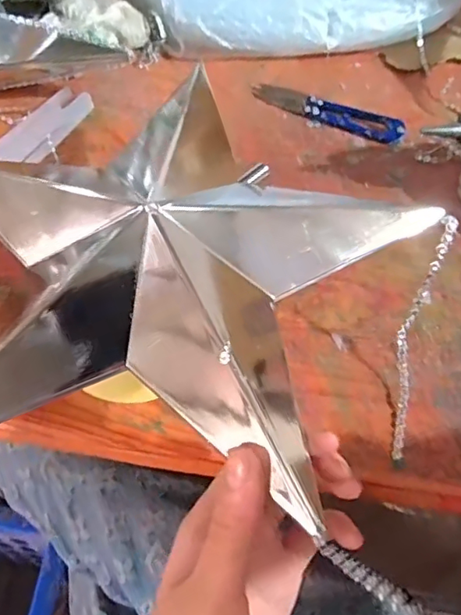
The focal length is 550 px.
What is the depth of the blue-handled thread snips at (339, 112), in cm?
42.9
